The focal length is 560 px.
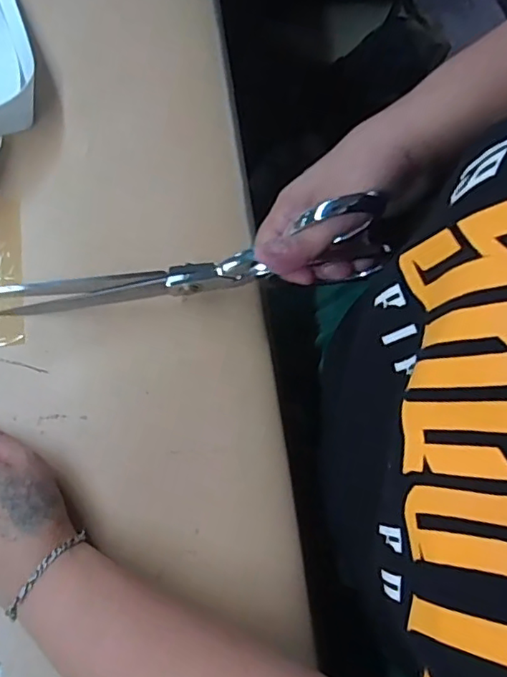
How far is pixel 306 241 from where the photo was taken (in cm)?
29.4

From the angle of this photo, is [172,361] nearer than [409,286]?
No

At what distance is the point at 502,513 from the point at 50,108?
36.8 centimetres

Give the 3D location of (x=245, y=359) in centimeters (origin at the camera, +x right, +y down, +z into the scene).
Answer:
(-0.9, 1.5, 35.6)

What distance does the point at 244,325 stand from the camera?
35.9 centimetres

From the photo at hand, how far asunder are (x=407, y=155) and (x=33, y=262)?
0.233 meters

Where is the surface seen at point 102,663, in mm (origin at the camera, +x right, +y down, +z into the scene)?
(-68, 145, 234)

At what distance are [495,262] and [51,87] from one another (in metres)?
0.332

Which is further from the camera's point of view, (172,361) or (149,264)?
(149,264)

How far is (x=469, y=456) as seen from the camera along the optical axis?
0.718 ft

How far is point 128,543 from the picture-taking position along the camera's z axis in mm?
307

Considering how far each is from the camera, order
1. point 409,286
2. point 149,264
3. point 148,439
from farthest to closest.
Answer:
point 149,264, point 148,439, point 409,286

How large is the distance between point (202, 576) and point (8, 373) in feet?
0.557

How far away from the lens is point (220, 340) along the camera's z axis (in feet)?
1.164

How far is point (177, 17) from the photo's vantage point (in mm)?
430

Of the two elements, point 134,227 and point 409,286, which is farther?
point 134,227

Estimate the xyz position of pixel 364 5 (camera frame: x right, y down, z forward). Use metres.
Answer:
(0.128, -0.424, 0.782)

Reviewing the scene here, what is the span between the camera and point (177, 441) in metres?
0.335

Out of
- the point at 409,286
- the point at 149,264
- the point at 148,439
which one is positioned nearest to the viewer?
the point at 409,286

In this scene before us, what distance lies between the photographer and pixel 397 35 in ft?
2.654

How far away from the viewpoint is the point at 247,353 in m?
0.357

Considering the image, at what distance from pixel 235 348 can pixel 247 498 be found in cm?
9.1

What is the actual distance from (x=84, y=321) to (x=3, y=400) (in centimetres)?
7.1
